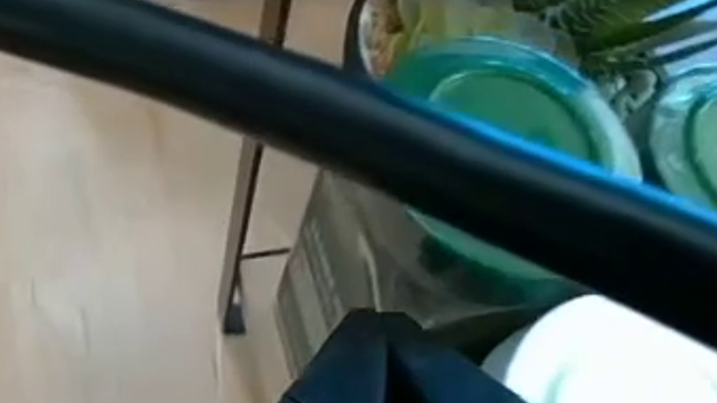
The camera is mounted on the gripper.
The distance from the camera to the spot at pixel (654,136) is 117 millimetres.
The spot at pixel (83,274) is at a depth of 235 millimetres.
Seen from the camera, the spot at pixel (117,162) lies further off than the spot at pixel (35,384) by about 46 millimetres.
The direct distance between the spot at pixel (654,136) and the spot at pixel (117,162) works out to 202 millimetres.
Measured in 3D, the distance from the spot at pixel (83,274) to the spot at pixel (35,384) is 41 millimetres.
Of the spot at pixel (230,194) and the spot at pixel (567,85), the one nearer the lens is the spot at pixel (567,85).
The actual distance between the spot at pixel (567,85) and the spot at pixel (230,194) is close to 170 millimetres.
